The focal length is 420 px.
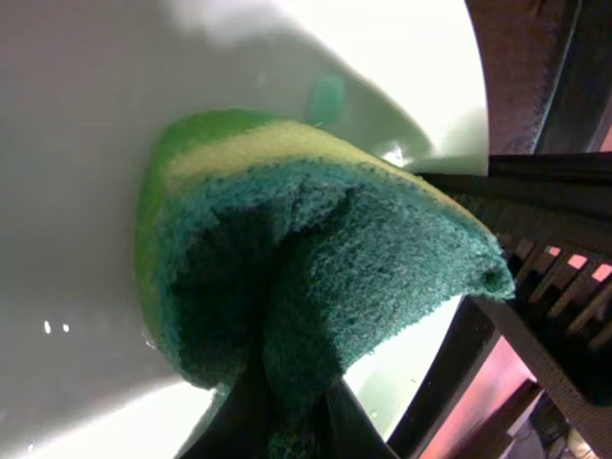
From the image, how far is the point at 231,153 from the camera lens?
76mm

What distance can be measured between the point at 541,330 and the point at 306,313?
0.055 meters

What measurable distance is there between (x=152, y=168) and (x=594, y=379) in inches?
3.82

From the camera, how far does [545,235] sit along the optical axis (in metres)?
0.077

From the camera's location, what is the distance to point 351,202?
0.075 meters

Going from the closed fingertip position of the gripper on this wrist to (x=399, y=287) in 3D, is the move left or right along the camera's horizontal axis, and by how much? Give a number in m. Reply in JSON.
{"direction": "right", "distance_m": 0.022}

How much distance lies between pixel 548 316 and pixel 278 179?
0.068 meters

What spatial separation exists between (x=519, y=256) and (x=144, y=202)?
0.084 meters

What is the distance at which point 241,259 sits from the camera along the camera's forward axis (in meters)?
0.079

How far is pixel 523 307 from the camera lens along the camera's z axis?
0.095 m

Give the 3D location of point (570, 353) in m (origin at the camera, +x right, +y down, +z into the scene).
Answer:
(0.056, 0.026, 0.089)

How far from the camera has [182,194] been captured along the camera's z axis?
73 mm

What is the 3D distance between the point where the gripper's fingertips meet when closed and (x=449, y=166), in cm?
6.7

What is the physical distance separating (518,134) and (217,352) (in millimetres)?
148

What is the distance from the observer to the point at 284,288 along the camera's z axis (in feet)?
0.250

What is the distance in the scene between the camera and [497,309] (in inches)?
3.87

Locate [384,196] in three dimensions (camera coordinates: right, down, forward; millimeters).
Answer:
(14, -6, 74)

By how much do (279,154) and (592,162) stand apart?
5.8 cm

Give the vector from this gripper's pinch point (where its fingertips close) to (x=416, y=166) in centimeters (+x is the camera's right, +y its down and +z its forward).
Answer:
(3.3, -5.0, 1.3)

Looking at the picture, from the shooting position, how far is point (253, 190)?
2.86 inches

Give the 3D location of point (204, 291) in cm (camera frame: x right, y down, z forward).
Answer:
(-2.0, 1.2, 8.0)
